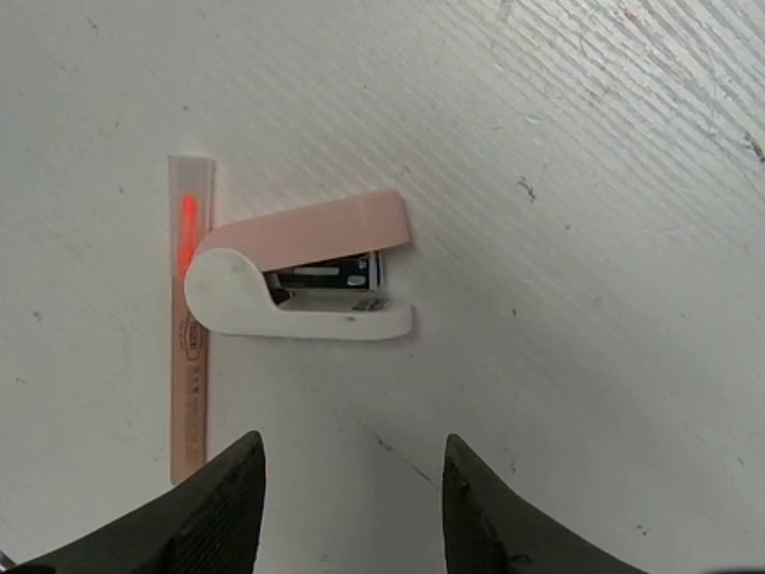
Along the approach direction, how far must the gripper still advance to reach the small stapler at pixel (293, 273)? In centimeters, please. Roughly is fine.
7 cm
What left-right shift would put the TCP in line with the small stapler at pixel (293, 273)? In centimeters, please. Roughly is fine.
2 cm left
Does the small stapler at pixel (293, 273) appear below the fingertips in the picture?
no
